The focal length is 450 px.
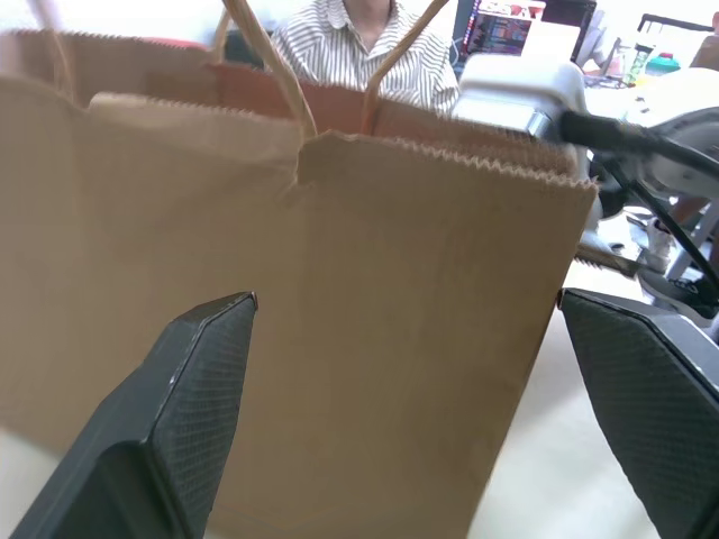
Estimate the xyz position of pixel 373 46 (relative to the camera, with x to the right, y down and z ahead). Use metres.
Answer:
(0.022, -0.474, 0.927)

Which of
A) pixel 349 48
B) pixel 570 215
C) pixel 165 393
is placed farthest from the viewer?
pixel 349 48

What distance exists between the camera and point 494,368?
0.396 ft

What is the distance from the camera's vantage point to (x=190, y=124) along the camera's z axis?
126 millimetres

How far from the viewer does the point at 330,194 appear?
0.384 ft

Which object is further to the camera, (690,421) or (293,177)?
(293,177)

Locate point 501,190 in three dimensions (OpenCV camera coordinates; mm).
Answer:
(32, -18, 101)

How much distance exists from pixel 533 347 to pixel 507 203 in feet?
0.133

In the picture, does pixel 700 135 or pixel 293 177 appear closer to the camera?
pixel 293 177

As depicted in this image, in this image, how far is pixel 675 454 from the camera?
0.065 metres

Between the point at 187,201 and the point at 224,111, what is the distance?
3.0 centimetres

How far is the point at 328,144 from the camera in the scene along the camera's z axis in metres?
0.112

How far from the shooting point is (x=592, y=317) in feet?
0.290

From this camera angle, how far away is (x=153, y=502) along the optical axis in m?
0.059

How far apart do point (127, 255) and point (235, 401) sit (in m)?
0.087

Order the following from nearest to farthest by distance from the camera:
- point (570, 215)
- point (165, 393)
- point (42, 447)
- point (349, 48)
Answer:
1. point (165, 393)
2. point (570, 215)
3. point (42, 447)
4. point (349, 48)

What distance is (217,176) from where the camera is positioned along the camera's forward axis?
0.128 metres

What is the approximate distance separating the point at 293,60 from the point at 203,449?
96.6cm

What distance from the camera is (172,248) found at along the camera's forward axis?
14.0cm

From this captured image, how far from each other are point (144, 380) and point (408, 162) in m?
0.075

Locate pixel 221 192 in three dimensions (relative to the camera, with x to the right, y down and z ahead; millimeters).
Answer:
(-41, -23, 129)

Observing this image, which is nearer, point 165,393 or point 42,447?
point 165,393
